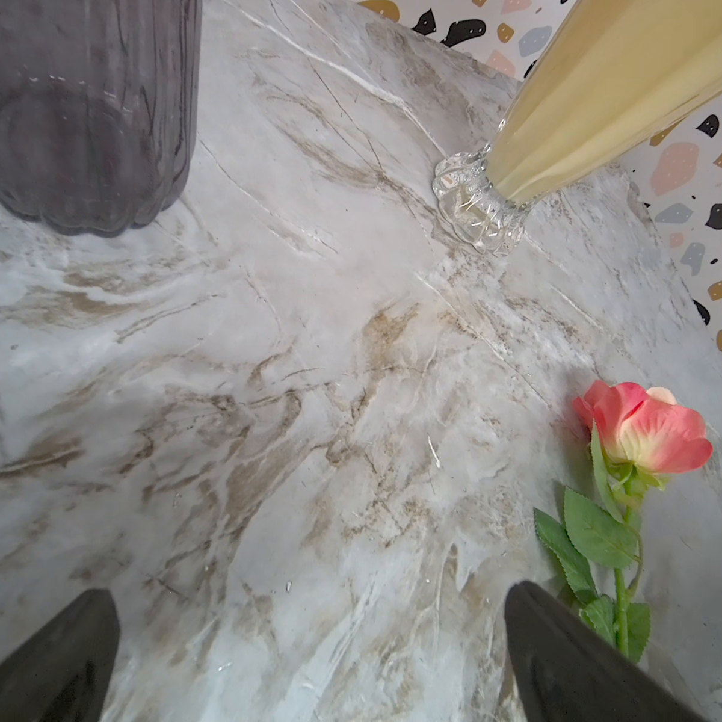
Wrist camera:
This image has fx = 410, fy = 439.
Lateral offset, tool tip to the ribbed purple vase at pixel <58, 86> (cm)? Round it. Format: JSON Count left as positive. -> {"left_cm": 8}
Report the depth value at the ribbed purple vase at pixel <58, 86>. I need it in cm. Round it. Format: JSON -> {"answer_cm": 13}
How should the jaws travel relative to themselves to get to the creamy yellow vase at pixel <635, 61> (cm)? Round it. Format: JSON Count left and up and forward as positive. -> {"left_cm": -17, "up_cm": 13, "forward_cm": 20}
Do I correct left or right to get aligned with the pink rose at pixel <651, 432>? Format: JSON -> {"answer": "right"}
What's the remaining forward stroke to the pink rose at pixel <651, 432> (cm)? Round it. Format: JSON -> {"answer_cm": 16}
